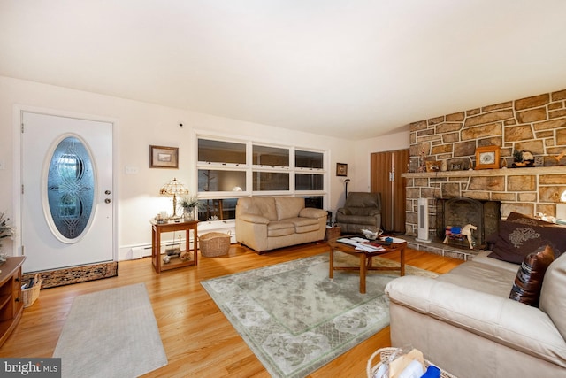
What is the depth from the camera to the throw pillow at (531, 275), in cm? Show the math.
Edges: (545, 245), (524, 303)
Physical span across the line of sight ≈ 32.1 cm
Apparent span = √((545 - 524)² + (303 - 245)²) = 62 px
Focal length ≈ 230 px
Depth = focal length × physical span / apparent span = 230 × 32.1 / 62 = 119.1 cm
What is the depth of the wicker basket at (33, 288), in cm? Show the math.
Edges: (35, 273), (26, 307)
Physical span across the line of sight ≈ 32.5 cm
Apparent span = √((35 - 26)² + (307 - 273)²) = 35 px
Depth = focal length × physical span / apparent span = 230 × 32.5 / 35 = 213.6 cm
